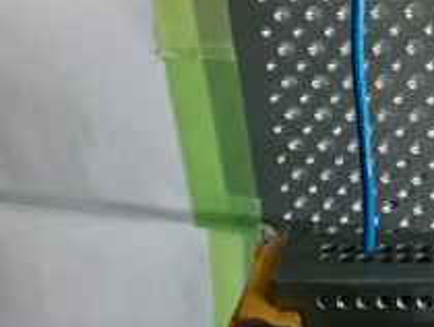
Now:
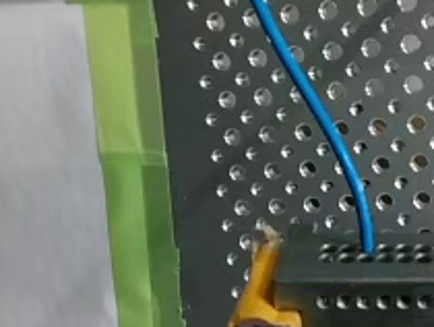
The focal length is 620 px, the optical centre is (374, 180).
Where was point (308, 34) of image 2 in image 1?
hidden
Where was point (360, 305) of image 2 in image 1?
moved
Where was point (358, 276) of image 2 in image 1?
moved
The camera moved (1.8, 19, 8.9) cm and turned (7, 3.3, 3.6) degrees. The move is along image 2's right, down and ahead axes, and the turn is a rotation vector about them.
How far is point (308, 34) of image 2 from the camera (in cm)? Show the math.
Match in image 1: hidden, so can't triangulate
Depth ≈ 31.9 cm
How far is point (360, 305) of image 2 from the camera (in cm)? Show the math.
Match in image 1: it moved, so can't triangulate
Depth ≈ 11.7 cm
